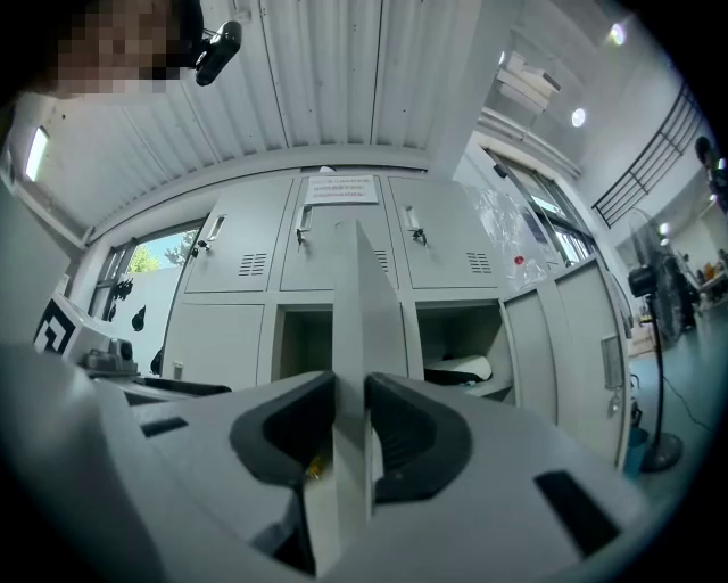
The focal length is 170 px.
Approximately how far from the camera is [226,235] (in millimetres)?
418

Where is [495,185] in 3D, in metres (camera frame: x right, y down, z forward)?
(1.441, -1.112, 1.347)

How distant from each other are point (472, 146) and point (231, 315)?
127.50 inches

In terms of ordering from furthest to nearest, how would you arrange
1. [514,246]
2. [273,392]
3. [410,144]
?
[410,144], [514,246], [273,392]

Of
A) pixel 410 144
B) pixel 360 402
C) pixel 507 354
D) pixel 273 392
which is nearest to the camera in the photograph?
pixel 273 392

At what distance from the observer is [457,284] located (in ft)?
1.236

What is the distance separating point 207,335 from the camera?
1.025 ft

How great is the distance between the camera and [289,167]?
121.9cm

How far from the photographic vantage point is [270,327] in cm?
32.7

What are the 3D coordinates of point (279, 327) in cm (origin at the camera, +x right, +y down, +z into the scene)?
(-16.4, 7.6, 33.9)

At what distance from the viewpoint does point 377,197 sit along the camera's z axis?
1.567 ft

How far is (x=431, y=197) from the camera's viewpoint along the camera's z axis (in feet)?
1.622

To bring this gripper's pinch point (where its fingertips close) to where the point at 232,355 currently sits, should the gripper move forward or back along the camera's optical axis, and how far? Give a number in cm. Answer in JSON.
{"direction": "forward", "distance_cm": 19.3}

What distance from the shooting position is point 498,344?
0.387 meters

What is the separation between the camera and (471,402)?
0.061 metres

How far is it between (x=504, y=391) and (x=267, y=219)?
0.810 meters

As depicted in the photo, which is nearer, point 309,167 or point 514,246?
point 514,246

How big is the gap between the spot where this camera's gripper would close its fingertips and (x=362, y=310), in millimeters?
43

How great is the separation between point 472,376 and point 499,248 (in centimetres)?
42.1

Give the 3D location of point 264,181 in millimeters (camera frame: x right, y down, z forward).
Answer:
(-335, -395, 515)

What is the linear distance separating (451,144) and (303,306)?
1594 millimetres

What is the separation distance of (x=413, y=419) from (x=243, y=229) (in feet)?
1.818

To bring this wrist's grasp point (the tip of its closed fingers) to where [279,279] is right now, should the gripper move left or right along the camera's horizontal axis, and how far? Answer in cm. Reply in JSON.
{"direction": "left", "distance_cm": 17.0}

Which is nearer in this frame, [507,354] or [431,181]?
[507,354]

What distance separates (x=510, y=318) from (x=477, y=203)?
52.0cm

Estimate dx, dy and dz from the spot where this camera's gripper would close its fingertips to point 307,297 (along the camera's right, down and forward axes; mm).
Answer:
(-98, -39, 248)

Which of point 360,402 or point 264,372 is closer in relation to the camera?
point 360,402
